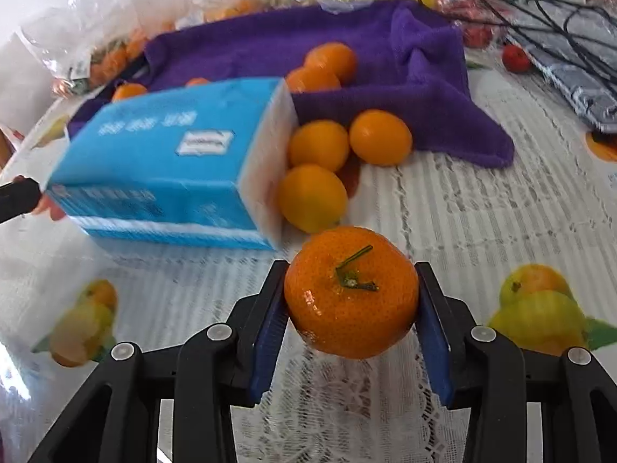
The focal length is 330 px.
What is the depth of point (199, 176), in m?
0.130
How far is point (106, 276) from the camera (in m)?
0.161
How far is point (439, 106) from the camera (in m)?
0.189
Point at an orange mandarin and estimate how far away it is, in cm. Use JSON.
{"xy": [352, 292], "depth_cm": 9.1}
